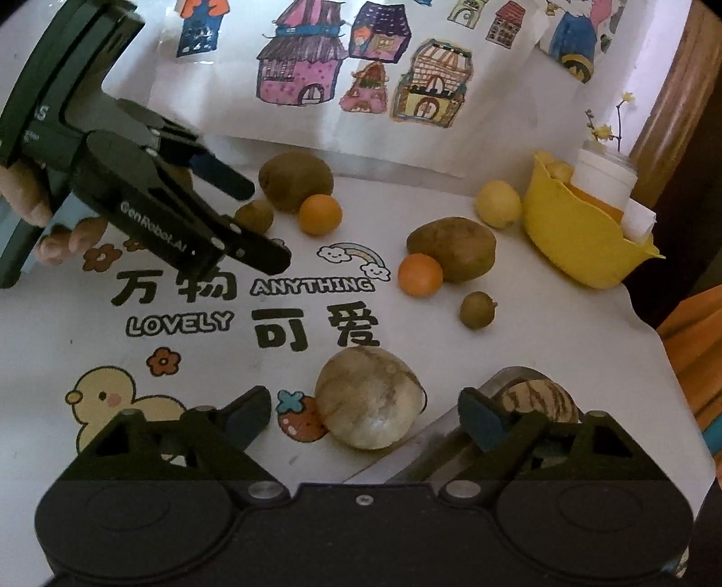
The distance from the camera to the pale striped round melon near column 368, row 398 comes out to 13.8 centimetres.
The segment joining the surface at column 323, row 170 and the pale striped round melon near column 368, row 398 has a length of 20.3 centimetres.
The surface at column 111, row 319 lies at roughly 16.0 centimetres from the camera.
The image puts the surface at column 108, row 369 at a depth of 14.0 centimetres.
Measured from the camera, the surface at column 449, row 237 is 24.9 centimetres away.
Seen from the camera, the surface at column 533, row 73 lies at a depth of 30.0 centimetres.
